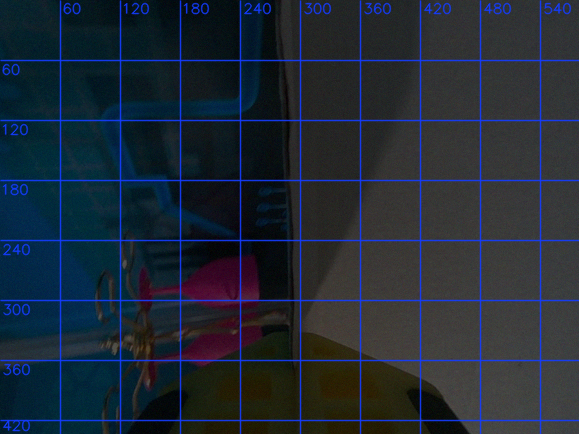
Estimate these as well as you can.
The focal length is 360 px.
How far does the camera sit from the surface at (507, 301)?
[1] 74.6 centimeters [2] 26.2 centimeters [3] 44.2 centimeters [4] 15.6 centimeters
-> [4]
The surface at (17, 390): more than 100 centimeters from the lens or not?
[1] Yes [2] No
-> [2]
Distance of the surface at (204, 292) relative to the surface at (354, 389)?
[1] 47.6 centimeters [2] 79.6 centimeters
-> [1]
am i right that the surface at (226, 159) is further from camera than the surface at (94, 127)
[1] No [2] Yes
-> [2]
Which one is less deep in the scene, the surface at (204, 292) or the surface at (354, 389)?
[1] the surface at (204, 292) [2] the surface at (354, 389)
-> [2]
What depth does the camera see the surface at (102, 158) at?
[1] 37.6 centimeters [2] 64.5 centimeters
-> [1]
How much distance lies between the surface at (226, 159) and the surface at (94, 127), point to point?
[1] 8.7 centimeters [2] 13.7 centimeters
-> [2]
